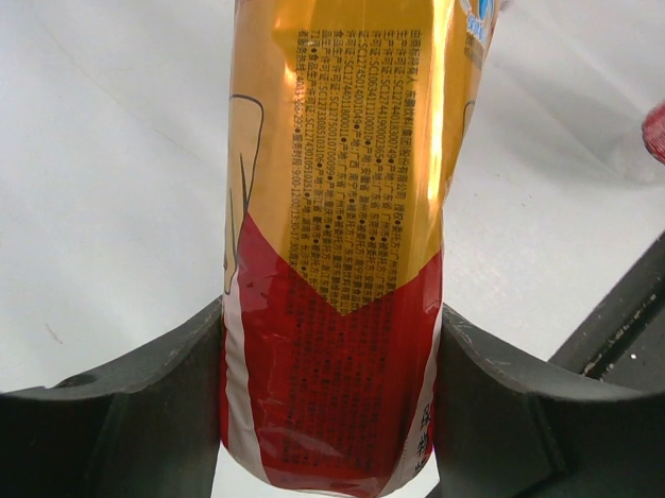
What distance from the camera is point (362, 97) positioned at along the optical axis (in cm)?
8.5

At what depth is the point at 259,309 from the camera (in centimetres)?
9.5

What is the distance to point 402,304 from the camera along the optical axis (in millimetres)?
93

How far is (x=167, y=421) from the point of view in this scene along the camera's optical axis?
0.263ft

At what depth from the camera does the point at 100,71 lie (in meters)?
0.423

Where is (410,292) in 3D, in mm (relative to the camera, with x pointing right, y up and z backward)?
(17, -10, -93)

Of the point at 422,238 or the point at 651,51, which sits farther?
the point at 651,51

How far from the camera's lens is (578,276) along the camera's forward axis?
0.344 metres

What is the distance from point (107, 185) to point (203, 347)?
0.350m

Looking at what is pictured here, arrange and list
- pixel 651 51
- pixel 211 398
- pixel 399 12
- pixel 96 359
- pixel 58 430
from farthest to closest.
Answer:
pixel 651 51
pixel 96 359
pixel 211 398
pixel 399 12
pixel 58 430

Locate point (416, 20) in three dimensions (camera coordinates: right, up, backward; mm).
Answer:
(17, 45, -82)

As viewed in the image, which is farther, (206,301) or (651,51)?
(651,51)

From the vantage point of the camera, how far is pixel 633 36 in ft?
1.291

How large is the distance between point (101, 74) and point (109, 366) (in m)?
0.437

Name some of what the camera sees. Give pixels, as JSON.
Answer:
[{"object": "bottle", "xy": [659, 135]}]

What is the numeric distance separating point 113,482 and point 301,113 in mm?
74

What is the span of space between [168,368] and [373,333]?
44mm

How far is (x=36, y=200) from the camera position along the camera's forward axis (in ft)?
1.281
